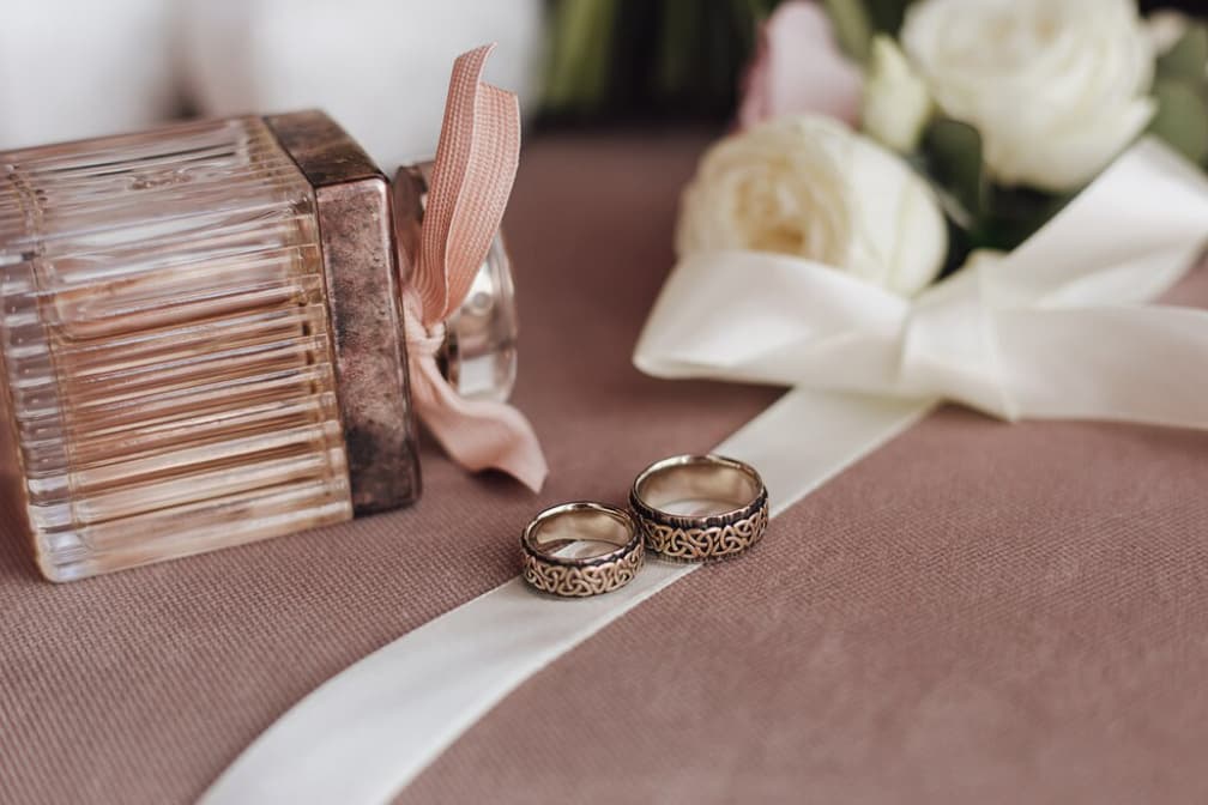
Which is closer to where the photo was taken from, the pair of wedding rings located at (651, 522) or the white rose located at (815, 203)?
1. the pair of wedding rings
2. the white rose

1

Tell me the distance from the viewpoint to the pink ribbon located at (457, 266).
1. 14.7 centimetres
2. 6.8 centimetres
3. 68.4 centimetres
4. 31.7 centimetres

4

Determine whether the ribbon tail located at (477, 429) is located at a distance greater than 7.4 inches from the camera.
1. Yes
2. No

1

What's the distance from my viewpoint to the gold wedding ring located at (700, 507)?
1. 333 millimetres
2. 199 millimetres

1

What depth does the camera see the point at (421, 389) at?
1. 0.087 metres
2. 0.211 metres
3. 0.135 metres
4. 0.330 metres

4

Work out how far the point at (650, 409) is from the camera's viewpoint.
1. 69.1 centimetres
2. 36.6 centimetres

2

